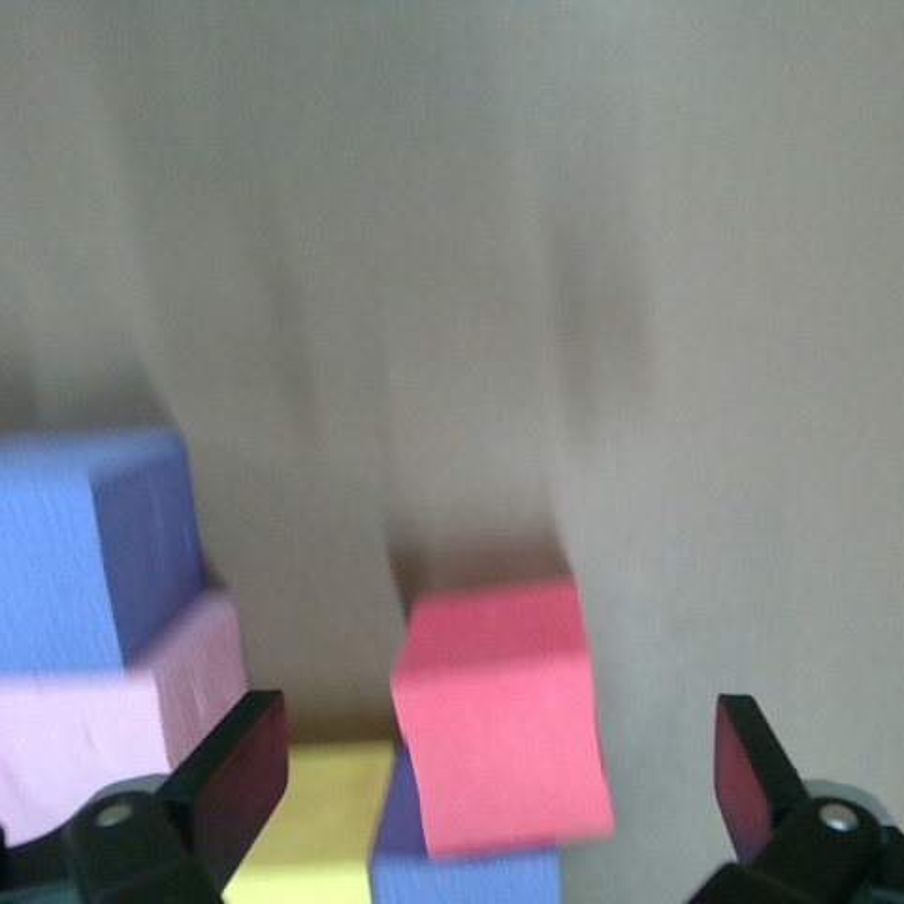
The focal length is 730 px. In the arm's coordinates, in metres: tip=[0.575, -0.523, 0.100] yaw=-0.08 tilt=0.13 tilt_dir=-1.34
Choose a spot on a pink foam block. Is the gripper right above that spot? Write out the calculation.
Pink foam block: pixel (492, 688)
Where the gripper would land: (506, 569)
Gap right in the image ≈ -0.003 m
Gap up in the image ≈ -0.012 m
Image right, in the arm's axes = (cos(yaw), sin(yaw)) = (cos(-0.08), sin(-0.08)) = (0.997, -0.080)
Image up, in the arm's axes = (-sin(yaw), cos(yaw)) = (0.080, 0.997)
Move = gap right × image right + gap up × image up = -0.003 × (0.997, -0.080) + (-0.012) × (0.080, 0.997) = (-0.004, -0.012) m
Goal = tip + move = (0.575, -0.523) + (-0.004, -0.012) = (0.571, -0.535) m
Length of the move = √((-0.004)² + (-0.012)²) = 0.013 m
Lined up (within 0.02 m)? 0.013 < 0.02, so yes
